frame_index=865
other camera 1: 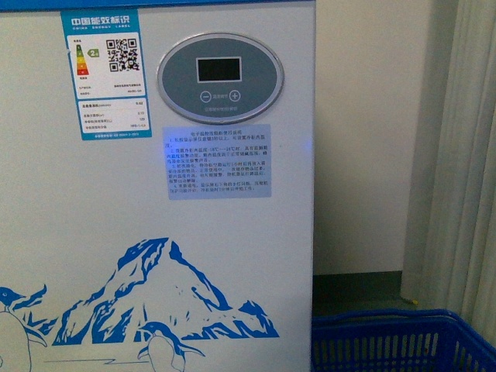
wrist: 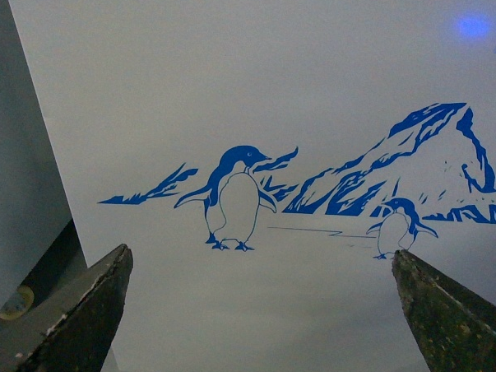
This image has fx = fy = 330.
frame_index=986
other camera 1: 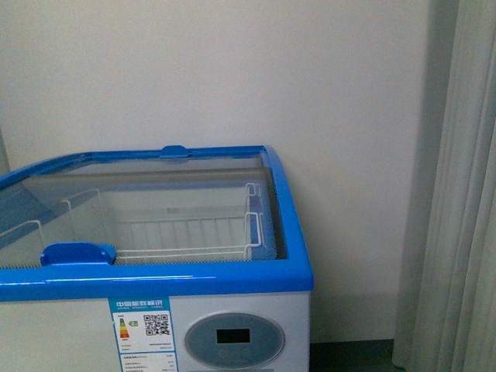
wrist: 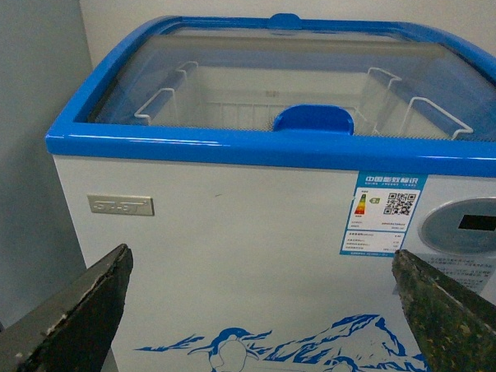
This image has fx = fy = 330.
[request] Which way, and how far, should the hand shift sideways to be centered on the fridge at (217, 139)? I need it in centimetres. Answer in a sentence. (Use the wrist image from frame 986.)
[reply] The lateral offset of the fridge at (217, 139) from the gripper fingertips is 2.2 centimetres left.
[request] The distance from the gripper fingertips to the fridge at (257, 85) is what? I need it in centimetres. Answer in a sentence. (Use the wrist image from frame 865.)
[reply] The Euclidean distance from the gripper fingertips to the fridge at (257, 85) is 20.1 centimetres.
